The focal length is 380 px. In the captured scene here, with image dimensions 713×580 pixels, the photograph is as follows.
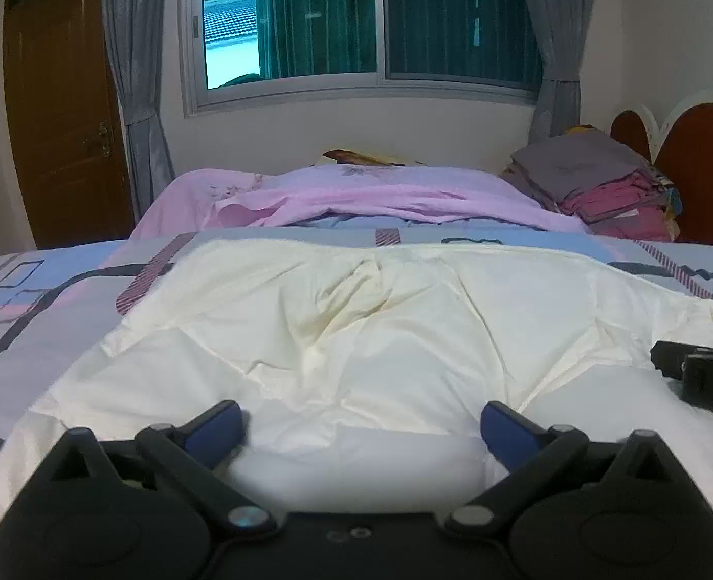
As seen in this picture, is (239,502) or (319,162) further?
(319,162)

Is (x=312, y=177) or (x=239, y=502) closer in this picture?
(x=239, y=502)

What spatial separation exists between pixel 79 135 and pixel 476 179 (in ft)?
6.151

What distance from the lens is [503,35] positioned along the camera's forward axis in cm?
139.3

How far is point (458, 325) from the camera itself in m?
0.165

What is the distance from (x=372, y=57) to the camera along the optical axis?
4.818ft

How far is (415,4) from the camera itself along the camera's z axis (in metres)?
1.342

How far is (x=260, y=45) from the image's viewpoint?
1.426m

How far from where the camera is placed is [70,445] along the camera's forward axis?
71 millimetres

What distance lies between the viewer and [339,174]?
0.644 metres

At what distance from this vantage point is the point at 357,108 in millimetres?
1529

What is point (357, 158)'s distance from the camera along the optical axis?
1.343m

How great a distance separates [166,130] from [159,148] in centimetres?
11.1

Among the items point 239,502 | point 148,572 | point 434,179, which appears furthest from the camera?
point 434,179

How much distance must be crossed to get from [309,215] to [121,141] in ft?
5.061

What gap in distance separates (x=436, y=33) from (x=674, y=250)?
151.3 cm

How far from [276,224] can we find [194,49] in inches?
57.95

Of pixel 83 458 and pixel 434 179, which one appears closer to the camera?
pixel 83 458

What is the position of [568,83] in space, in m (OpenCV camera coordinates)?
(0.966, -0.976, 1.375)

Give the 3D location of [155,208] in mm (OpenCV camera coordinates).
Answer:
(-544, -230, 917)

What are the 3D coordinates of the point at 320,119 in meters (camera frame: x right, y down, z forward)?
(-0.156, -0.744, 1.542)

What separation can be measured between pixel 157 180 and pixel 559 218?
159.2 cm

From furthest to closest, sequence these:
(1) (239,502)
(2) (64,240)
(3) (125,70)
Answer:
(2) (64,240) > (3) (125,70) > (1) (239,502)
